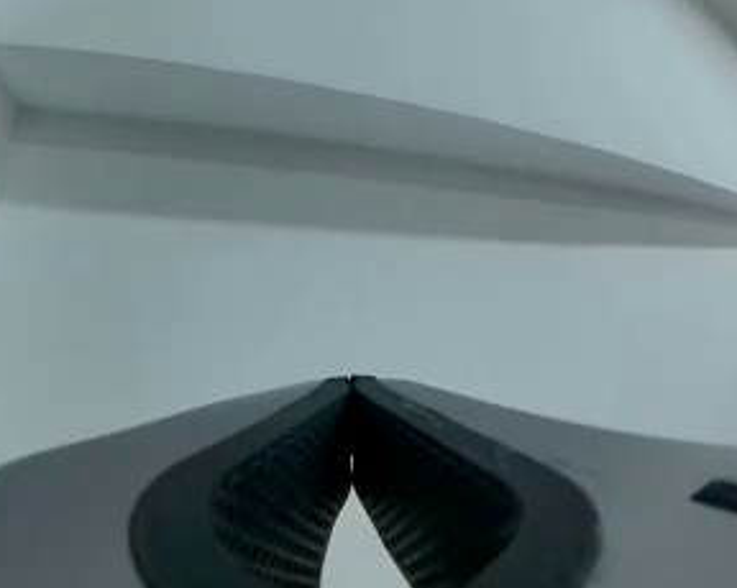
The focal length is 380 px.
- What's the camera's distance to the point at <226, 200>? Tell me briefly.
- Estimated at 17.1 inches.
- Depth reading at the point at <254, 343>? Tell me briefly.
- Around 18.1 inches.
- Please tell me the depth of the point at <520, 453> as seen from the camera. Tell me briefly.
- I'd say 3.1 inches.
